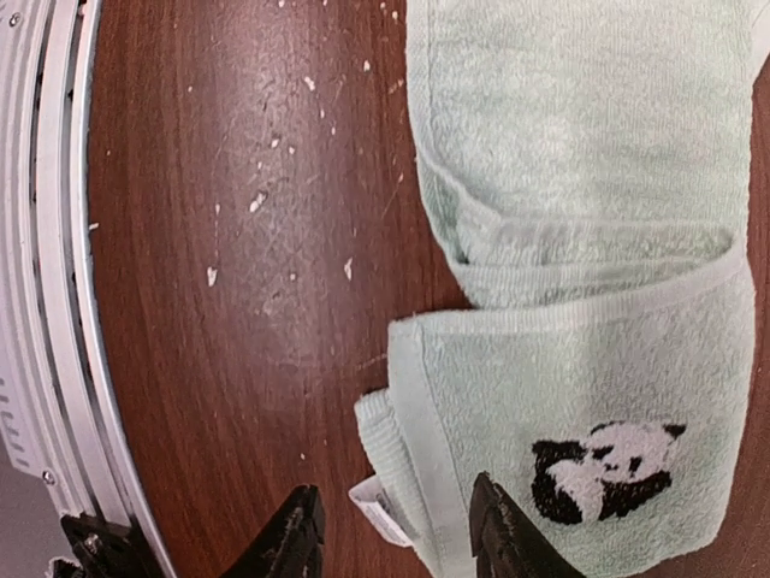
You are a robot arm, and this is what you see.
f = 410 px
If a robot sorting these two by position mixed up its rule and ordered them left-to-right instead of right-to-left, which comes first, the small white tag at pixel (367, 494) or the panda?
The small white tag
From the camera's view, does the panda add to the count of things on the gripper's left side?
No
